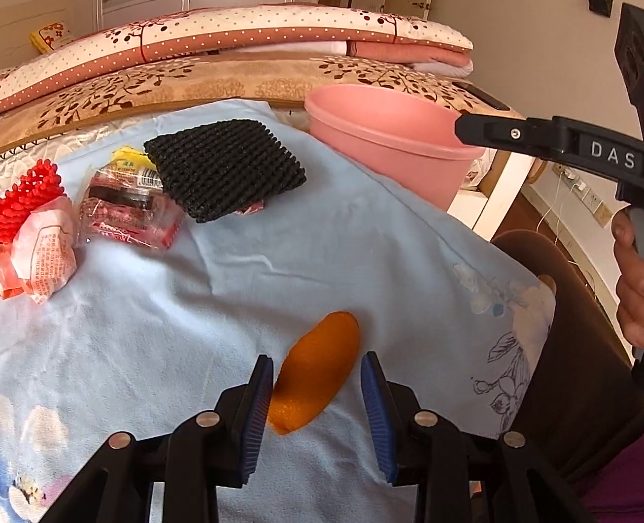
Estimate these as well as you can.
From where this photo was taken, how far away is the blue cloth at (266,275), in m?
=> Roughly 0.175 m
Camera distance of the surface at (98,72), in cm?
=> Roughly 49.7 cm
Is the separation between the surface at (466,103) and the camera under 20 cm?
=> No
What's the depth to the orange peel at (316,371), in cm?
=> Roughly 11.8 cm
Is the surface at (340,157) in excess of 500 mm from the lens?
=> No
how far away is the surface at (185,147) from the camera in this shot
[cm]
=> Roughly 18.0 cm
